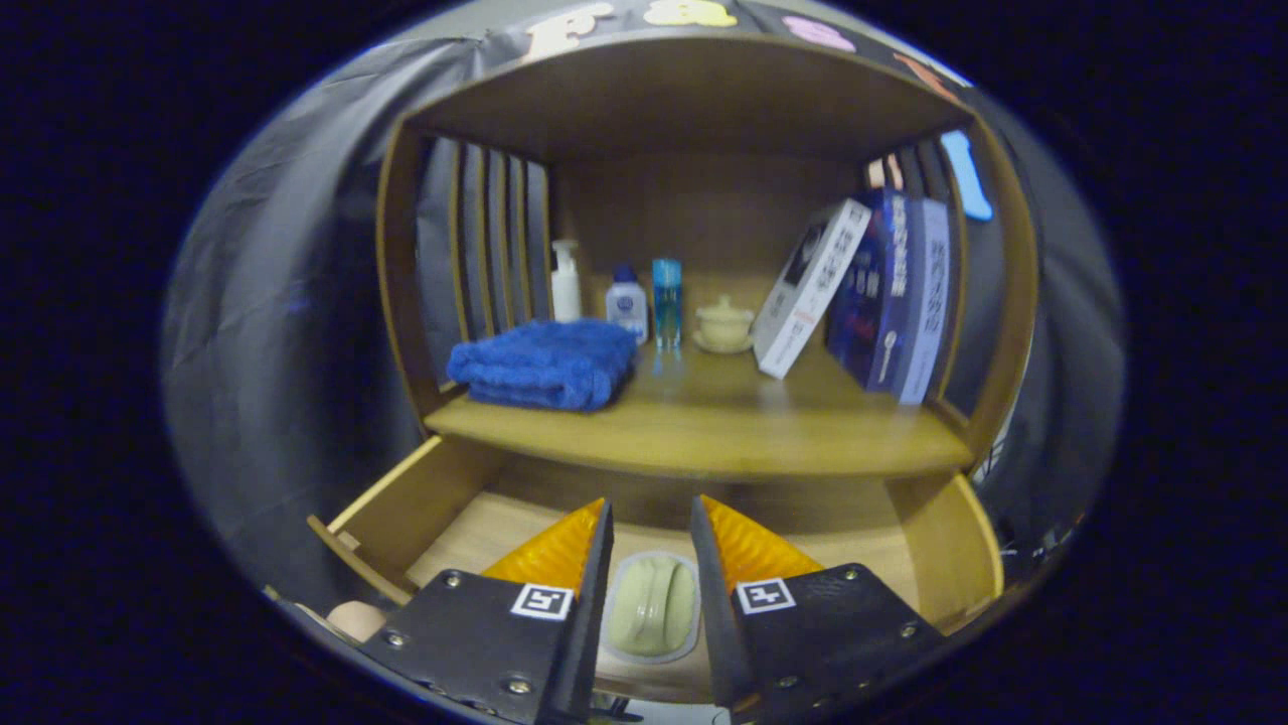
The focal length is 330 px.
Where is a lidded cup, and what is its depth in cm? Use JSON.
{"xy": [725, 324], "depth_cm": 40.8}
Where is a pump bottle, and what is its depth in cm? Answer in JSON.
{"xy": [566, 282], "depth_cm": 45.8}
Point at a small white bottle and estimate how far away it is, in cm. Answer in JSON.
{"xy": [628, 307], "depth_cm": 46.4}
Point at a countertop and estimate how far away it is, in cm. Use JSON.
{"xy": [704, 428], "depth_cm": 26.8}
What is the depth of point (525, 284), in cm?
44.7
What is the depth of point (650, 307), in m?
0.507
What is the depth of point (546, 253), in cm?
48.9
